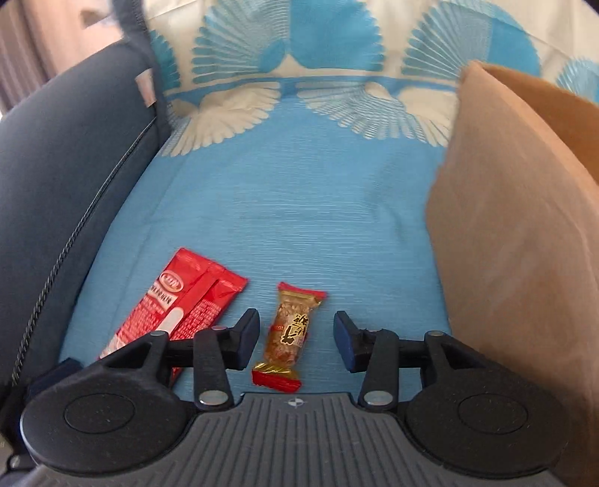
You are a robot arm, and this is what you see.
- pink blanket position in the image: Not in frame
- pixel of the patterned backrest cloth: column 300, row 56
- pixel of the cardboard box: column 524, row 232
